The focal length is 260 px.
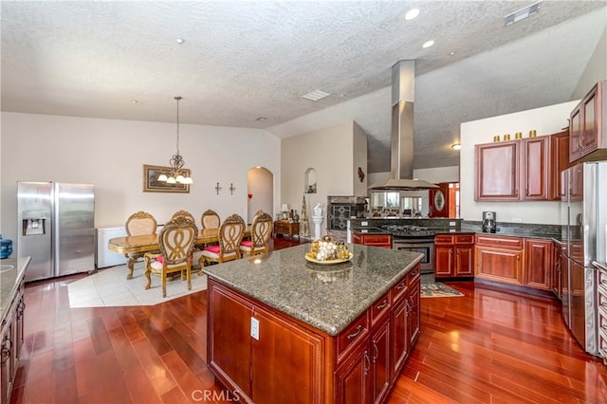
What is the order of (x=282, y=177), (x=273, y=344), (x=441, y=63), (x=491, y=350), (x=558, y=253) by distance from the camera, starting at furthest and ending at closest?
(x=282, y=177)
(x=441, y=63)
(x=558, y=253)
(x=491, y=350)
(x=273, y=344)

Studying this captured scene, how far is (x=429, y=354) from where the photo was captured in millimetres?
2221

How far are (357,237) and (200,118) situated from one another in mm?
4449

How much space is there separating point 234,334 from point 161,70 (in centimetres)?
363

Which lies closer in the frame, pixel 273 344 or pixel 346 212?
pixel 273 344

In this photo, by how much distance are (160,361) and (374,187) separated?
3716mm

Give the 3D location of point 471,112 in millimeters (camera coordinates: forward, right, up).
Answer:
(5980, 3922, 2088)

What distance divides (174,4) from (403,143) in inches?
142

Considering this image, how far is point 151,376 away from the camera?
6.26 ft

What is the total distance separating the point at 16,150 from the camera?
4.55 metres

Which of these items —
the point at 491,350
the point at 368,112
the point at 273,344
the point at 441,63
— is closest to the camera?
the point at 273,344

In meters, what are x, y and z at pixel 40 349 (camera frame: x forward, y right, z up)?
(2.25, -2.31, -1.29)

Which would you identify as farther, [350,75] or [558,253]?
[350,75]

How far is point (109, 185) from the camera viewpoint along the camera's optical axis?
17.7 feet

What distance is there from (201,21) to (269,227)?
306 centimetres

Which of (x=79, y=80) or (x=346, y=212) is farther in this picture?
(x=346, y=212)

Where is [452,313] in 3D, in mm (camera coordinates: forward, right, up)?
(3020, 1757, -1311)

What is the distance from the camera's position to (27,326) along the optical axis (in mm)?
2645

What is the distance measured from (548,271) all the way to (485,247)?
761 millimetres

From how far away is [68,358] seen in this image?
212 centimetres

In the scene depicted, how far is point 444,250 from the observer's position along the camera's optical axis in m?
4.12

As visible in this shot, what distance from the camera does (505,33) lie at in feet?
11.5

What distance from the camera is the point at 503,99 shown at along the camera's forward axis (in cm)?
535
